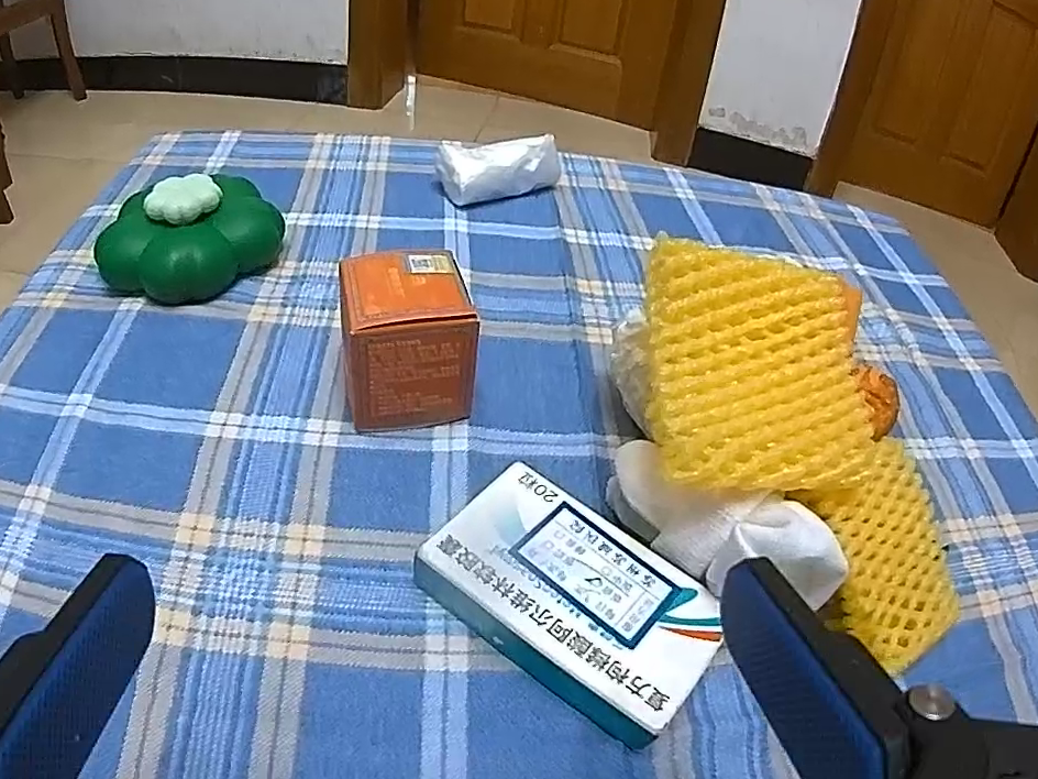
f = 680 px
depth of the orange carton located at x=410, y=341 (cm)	23
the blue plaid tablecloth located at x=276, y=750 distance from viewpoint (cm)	16
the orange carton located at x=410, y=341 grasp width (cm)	5
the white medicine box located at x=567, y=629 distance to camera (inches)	7
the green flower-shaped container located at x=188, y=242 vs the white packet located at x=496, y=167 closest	green flower-shaped container
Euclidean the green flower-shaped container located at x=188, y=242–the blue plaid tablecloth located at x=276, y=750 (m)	0.22
